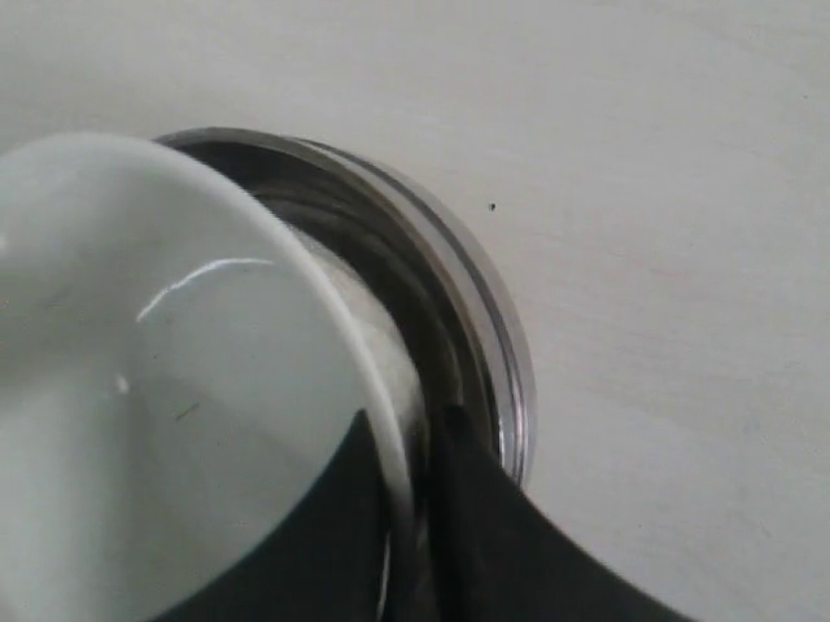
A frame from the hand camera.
(1) hmm, the white bowl at x=188, y=369... left of my hand or right?
Solution: For the white bowl at x=188, y=369, it's left.
(2) Along the gripper's pointing direction, how far is the fingertip plane from the white bowl at x=188, y=369 (cm)?
Solution: It's 4.5cm.
